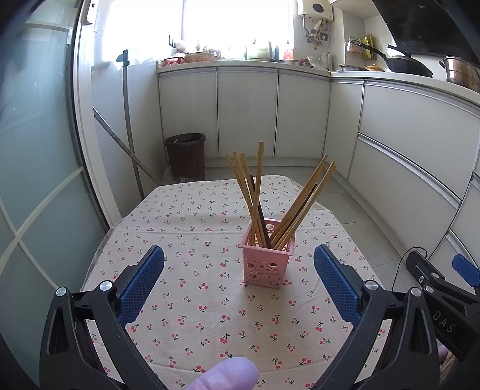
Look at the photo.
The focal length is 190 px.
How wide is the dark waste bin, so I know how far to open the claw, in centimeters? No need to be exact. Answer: 21
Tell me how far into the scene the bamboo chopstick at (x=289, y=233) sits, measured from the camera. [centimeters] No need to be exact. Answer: 27
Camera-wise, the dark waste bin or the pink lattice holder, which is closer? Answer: pink lattice holder
